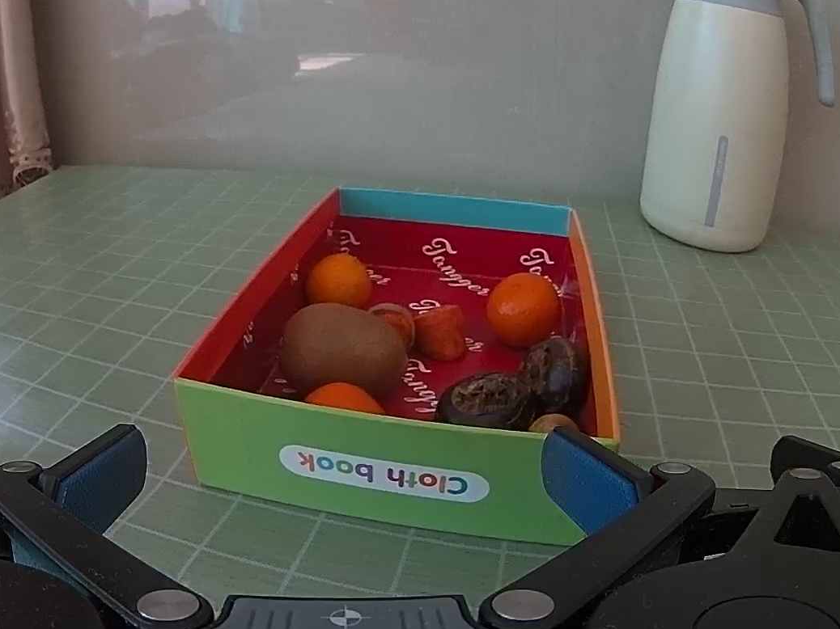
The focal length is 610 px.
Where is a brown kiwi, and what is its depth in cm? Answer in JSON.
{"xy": [343, 348], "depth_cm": 27.6}
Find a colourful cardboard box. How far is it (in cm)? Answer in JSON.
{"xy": [379, 475], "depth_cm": 21.5}
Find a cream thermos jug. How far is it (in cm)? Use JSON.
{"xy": [723, 107], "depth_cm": 40.7}
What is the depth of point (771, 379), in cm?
29.6
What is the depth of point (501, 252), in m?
0.411
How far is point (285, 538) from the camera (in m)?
0.222
